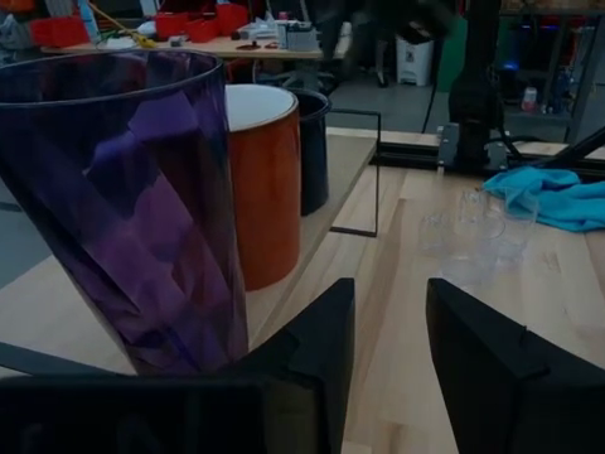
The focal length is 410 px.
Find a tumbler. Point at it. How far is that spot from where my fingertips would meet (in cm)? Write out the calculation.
Where the fingertips would meet: pixel (398, 301), depth ≈ 11.0 cm
Tumbler: pixel (145, 203), depth ≈ 15.7 cm
Ahead = object depth - fingertip depth = 15.7 - 11.0 = 4.7 cm
Right of the fingertips ≈ -9.3 cm
Down from the fingertips ≈ -2.9 cm
Distance = √(ahead² + right² + down²) = √(4.7² + (-9.3)² + (-2.9)²) = 10.8 cm
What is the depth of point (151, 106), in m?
0.142
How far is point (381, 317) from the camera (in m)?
0.473
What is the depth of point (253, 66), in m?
2.522
